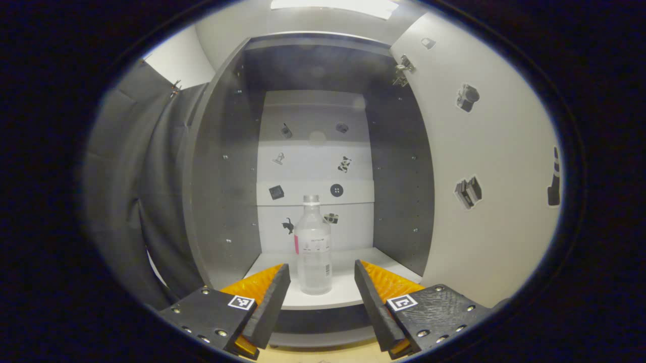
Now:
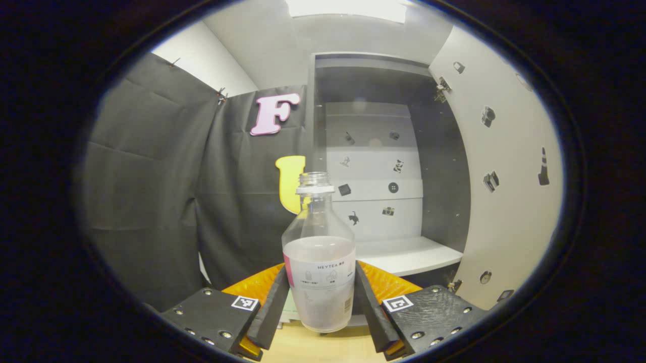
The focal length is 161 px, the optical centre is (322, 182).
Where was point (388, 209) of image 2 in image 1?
[330, 216]
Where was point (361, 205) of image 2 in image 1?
[297, 211]
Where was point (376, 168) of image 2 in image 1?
[317, 167]
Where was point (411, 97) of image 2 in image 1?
[367, 84]
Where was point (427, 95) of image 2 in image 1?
[385, 79]
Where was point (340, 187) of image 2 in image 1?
[271, 189]
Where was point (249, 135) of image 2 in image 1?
[189, 130]
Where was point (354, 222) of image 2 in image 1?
[289, 230]
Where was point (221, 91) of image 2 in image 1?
[176, 83]
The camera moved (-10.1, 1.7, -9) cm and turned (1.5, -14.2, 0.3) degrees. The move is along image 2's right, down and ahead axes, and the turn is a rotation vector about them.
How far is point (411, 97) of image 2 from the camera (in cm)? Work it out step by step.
In image 1: (367, 84)
Lens distortion: too large to triangulate
Depth ≈ 49.1 cm
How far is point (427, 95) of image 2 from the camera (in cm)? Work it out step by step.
In image 1: (385, 79)
Lens distortion: too large to triangulate
Depth ≈ 39.4 cm
